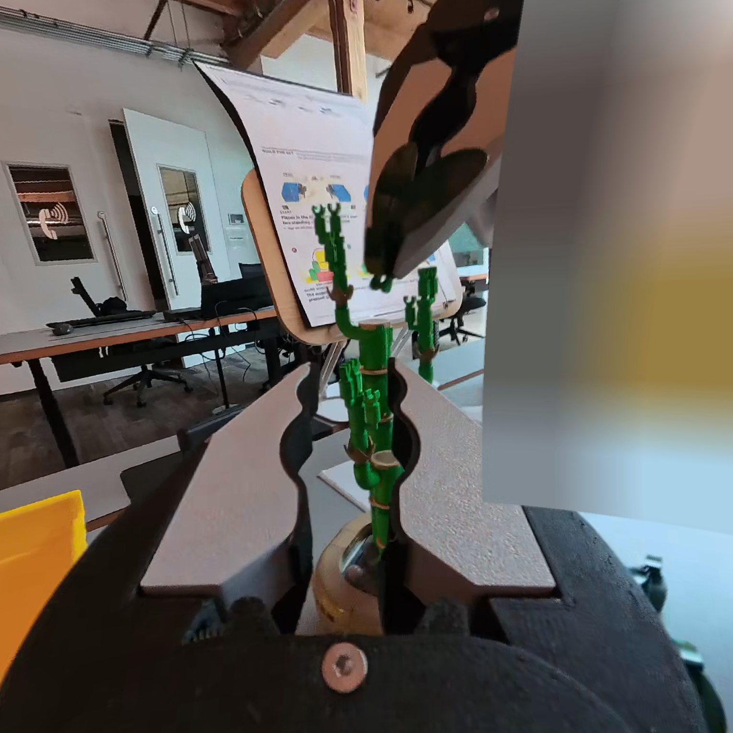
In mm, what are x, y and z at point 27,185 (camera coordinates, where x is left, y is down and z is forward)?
(2946, -1542, 3415)

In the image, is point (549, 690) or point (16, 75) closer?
point (549, 690)

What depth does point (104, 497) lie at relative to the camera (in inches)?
15.74

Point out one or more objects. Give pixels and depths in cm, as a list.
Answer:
- tan round pot [339, 581]: 20.0 cm
- green bamboo-like lego plant [374, 352]: 19.2 cm
- tall thin branch [334, 248]: 19.2 cm
- instruction sheet [309, 178]: 53.2 cm

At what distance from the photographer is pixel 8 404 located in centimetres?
332.7

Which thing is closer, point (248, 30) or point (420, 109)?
point (420, 109)

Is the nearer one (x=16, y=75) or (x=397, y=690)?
(x=397, y=690)

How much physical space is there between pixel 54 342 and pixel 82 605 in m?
1.658

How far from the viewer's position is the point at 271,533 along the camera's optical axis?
69 millimetres

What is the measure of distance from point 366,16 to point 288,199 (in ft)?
17.815

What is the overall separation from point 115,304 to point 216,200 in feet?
6.743

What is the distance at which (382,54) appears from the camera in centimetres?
491.3

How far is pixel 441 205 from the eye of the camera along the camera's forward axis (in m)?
0.143

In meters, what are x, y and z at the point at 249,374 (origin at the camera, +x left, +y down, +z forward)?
(1.141, 0.106, 3.708)

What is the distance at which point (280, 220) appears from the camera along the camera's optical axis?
0.495 meters

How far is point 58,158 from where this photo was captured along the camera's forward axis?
352.9 cm

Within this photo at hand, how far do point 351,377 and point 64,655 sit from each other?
12.0cm

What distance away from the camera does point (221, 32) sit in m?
4.250
